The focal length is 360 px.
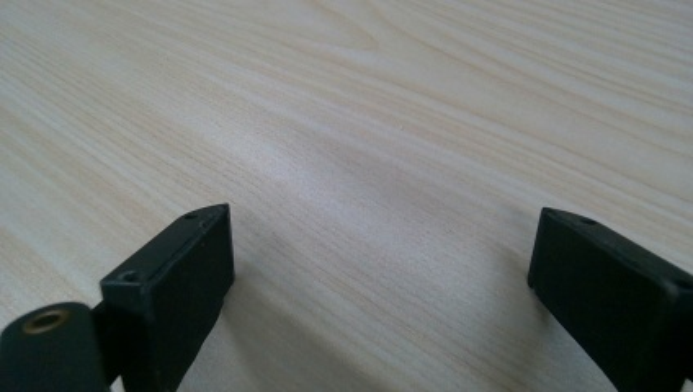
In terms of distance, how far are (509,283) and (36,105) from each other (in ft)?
0.586

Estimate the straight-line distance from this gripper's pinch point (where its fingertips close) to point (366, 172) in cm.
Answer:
1.6

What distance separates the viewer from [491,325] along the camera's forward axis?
9.7cm

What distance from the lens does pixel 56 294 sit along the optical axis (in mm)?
102

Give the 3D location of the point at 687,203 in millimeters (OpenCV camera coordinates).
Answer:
(109, 2, 113)

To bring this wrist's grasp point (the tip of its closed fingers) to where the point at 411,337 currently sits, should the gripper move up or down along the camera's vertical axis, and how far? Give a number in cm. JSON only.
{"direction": "down", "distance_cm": 3.2}

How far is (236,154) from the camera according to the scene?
124 millimetres

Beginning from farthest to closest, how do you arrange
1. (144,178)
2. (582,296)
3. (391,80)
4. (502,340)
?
(391,80), (144,178), (502,340), (582,296)

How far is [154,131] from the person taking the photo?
0.128 meters

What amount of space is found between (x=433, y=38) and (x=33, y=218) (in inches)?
6.32

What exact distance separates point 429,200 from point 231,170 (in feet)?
0.219

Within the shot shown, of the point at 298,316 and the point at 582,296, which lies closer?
the point at 582,296

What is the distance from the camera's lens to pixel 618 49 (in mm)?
147

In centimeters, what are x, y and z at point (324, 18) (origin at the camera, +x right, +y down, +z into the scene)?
(-1.0, -7.9, 15.7)

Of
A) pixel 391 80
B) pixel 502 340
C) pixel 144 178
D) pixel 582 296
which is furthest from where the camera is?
pixel 391 80

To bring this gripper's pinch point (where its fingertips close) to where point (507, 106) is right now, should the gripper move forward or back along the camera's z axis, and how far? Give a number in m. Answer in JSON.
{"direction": "forward", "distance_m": 0.020}

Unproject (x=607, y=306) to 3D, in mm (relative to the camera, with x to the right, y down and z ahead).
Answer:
(47, 20, 63)

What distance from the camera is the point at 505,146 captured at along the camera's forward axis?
0.408 feet

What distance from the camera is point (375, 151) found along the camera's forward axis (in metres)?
0.124

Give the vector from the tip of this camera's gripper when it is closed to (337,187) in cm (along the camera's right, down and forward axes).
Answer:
(-1.2, -0.9, 0.5)

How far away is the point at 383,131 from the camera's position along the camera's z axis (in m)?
0.128

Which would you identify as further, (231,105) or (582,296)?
(231,105)

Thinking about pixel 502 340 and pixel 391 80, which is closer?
pixel 502 340

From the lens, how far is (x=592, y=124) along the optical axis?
0.422 feet

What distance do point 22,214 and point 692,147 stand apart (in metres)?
0.226

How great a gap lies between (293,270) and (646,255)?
8.1cm

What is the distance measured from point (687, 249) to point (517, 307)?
57 mm
